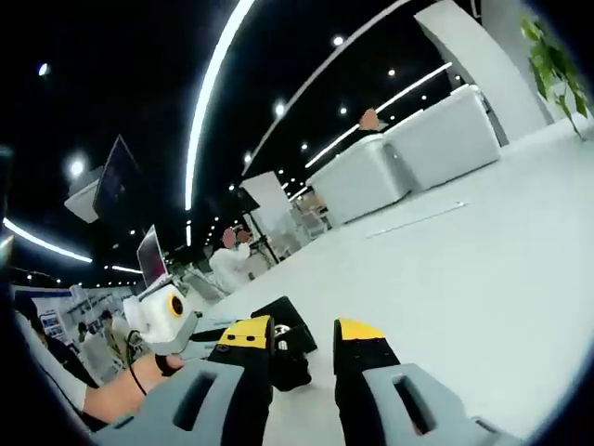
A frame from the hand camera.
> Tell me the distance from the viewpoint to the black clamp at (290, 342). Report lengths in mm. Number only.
151
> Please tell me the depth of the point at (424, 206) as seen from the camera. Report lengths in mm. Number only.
440
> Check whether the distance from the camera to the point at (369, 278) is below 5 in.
no
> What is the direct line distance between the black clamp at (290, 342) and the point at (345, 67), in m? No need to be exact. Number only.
3.79
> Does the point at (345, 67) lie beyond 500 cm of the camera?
no
